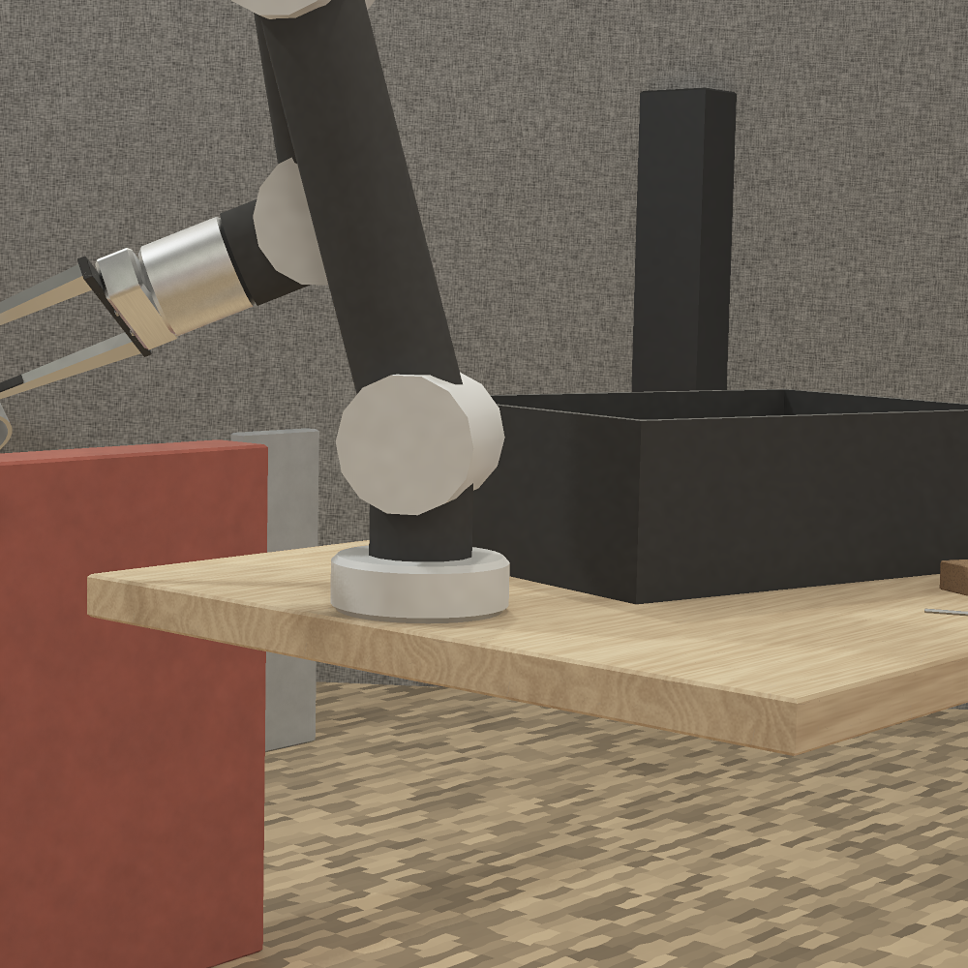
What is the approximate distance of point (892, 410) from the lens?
5.338 ft

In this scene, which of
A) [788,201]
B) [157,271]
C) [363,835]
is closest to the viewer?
[157,271]

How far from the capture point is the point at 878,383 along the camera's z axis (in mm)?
4492

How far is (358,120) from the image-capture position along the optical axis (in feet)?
4.041

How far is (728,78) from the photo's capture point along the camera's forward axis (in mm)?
4461

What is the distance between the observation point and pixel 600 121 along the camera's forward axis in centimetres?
450.0

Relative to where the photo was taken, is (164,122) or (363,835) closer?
(363,835)

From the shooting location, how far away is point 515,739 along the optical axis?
13.647 feet

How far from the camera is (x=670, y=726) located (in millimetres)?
1082

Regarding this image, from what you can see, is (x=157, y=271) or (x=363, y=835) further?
(x=363, y=835)

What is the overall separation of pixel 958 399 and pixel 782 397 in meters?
2.866

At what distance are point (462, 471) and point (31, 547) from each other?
1.362m

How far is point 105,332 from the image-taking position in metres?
4.669

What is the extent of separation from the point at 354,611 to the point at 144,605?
0.192m

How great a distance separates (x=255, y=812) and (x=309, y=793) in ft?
2.976

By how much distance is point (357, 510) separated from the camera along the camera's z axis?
464.7cm

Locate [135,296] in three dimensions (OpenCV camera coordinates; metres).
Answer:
(-0.224, -0.120, 1.296)

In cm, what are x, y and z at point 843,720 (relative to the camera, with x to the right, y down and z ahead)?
(19.0, 12.5, 106.6)

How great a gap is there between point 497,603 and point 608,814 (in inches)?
94.57

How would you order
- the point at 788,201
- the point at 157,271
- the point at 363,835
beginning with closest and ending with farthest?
the point at 157,271, the point at 363,835, the point at 788,201

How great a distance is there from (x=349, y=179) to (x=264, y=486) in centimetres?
155.0

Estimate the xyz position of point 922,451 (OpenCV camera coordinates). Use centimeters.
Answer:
(31.8, -2.3, 146.5)

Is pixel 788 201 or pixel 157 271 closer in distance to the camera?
pixel 157 271
